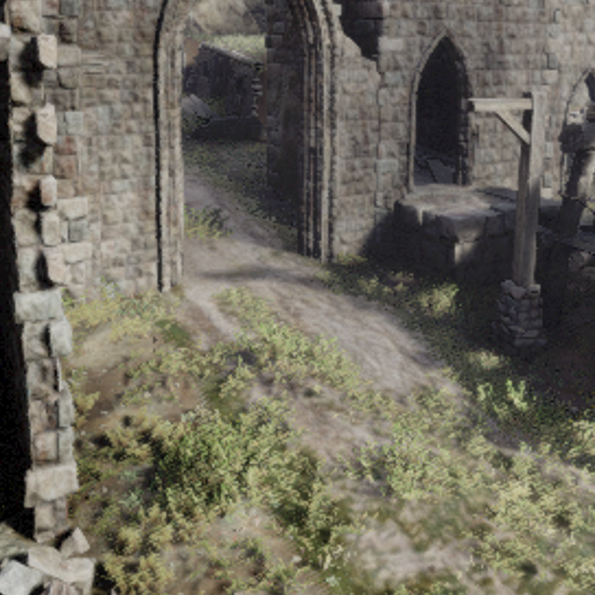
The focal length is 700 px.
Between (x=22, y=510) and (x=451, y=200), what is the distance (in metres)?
11.8

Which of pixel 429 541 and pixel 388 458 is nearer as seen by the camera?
pixel 429 541

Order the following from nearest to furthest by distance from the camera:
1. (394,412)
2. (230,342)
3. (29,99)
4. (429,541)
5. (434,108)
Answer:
1. (29,99)
2. (429,541)
3. (394,412)
4. (230,342)
5. (434,108)

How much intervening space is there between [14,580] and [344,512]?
153 inches

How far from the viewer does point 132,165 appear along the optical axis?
13766 millimetres

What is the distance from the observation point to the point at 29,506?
8787mm

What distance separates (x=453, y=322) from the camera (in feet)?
47.2

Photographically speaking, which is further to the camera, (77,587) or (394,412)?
(394,412)

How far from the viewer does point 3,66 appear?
25.5ft

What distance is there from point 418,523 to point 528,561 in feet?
4.25

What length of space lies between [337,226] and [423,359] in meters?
4.86

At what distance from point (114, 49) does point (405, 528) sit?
9.53m

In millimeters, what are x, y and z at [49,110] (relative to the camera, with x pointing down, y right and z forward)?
(-2126, -2811, 7624)

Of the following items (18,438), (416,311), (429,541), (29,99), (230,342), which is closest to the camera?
(29,99)

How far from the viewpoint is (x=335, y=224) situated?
53.6ft

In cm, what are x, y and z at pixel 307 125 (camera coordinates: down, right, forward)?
(-400, 23, 1568)

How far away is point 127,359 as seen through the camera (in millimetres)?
12626

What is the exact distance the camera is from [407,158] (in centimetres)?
1704

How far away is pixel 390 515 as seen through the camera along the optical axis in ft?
31.5

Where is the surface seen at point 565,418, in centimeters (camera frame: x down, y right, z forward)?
(172, 412, 1152)

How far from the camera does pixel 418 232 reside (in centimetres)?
1655

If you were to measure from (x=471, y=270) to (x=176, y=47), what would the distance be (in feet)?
26.7

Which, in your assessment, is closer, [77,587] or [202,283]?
[77,587]
